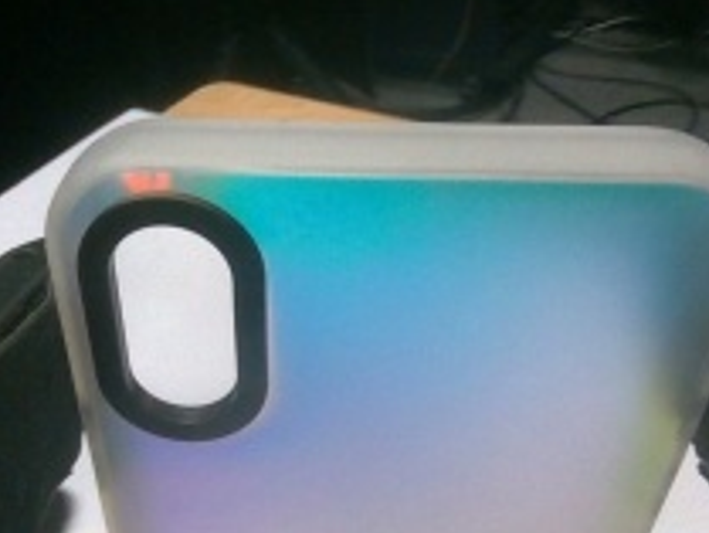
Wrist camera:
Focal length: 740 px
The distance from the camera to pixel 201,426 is 7.7 cm.
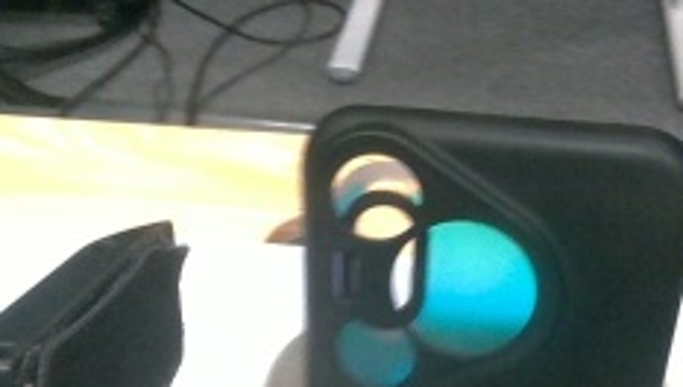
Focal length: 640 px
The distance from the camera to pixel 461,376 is 13.0 cm.
